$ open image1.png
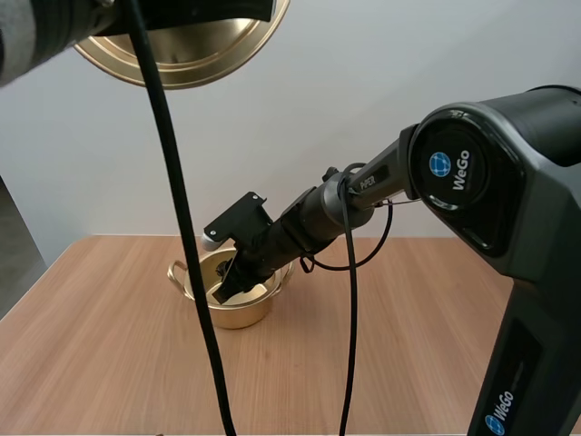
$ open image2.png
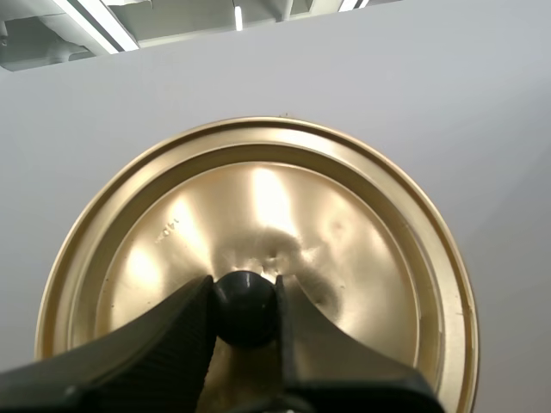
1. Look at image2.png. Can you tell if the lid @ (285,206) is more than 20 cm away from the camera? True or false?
false
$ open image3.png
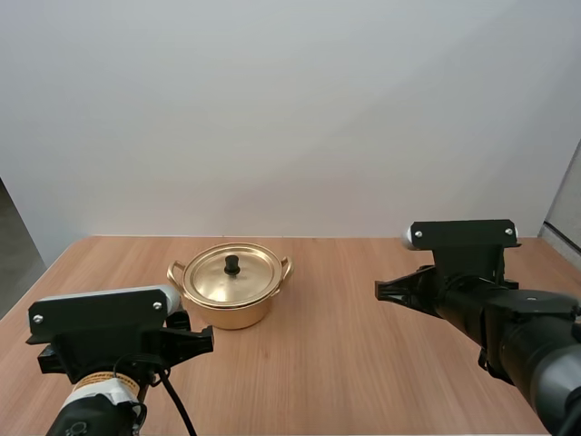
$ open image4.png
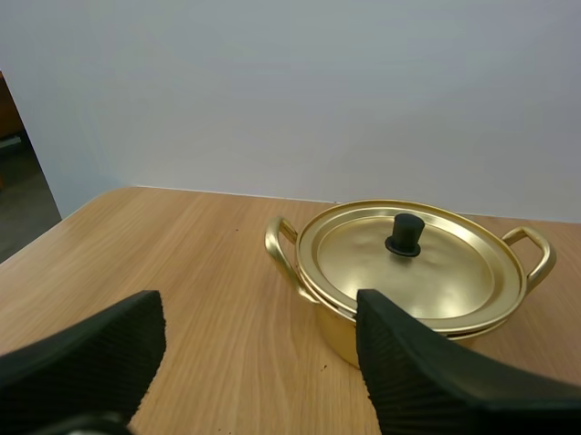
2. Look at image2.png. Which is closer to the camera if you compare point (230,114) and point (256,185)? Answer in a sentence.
Point (256,185) is closer to the camera.
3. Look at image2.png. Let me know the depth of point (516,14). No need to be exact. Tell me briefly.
About 54 cm from the camera.
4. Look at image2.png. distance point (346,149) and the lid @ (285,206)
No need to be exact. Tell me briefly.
Best guess: 4 cm.
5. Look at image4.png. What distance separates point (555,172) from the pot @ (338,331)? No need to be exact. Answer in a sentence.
They're about 38 cm apart.
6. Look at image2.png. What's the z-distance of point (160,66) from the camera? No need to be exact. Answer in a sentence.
It's roughly 51 cm from the lens.
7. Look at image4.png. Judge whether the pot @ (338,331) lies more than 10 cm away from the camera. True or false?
true
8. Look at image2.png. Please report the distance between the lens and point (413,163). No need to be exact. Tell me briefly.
Depth: 55 cm.
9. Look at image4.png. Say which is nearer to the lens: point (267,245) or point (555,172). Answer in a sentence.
Point (267,245) is closest.
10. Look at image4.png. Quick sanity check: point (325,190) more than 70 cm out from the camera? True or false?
false
